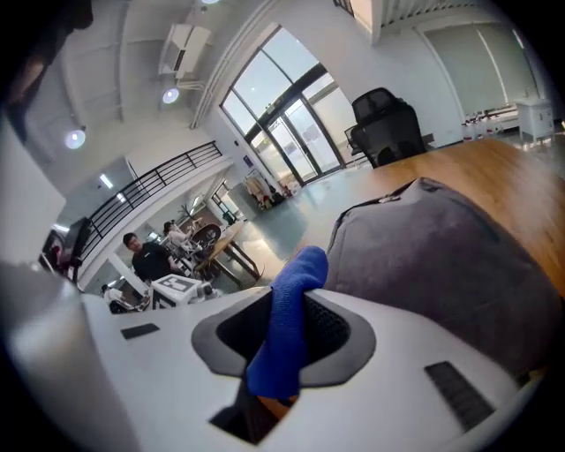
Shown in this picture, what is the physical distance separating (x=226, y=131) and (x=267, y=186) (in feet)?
9.029

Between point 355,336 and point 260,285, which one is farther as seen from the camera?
point 260,285

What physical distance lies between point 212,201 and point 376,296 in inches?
265.11

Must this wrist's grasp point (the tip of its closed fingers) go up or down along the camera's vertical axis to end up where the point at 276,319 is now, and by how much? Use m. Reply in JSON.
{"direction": "down", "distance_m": 0.019}

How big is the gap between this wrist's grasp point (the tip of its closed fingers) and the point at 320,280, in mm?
39

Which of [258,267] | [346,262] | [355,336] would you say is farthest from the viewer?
[258,267]

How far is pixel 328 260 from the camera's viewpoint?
8.53 inches

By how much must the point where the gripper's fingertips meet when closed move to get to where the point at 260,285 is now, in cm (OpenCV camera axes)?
(-30.4, 82.4, 163.4)

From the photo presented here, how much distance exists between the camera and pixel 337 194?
680 millimetres

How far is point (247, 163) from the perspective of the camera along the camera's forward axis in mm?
4886

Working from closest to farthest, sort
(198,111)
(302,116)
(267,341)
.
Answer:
(267,341)
(302,116)
(198,111)

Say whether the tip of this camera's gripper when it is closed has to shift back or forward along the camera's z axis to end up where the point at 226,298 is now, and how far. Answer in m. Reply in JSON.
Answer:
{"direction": "back", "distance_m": 0.029}

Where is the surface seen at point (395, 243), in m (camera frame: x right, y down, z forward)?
(0.126, 0.023, 0.124)

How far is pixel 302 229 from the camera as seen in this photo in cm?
240.2

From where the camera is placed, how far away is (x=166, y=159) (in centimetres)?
351.5

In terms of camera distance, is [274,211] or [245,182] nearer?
[274,211]

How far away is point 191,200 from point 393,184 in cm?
658.5

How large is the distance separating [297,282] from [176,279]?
0.730 ft

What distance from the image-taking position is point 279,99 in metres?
3.077

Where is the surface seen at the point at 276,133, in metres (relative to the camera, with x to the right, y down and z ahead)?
(-0.216, -2.933, 3.941)

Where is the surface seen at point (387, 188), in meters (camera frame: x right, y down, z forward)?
(0.417, -0.136, 0.444)

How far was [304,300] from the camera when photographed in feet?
0.304

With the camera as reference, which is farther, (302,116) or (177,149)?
(177,149)

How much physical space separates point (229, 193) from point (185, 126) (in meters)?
3.417

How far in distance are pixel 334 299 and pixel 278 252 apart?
2173 millimetres

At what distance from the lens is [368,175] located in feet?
2.092

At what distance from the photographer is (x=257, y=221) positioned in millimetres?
4696
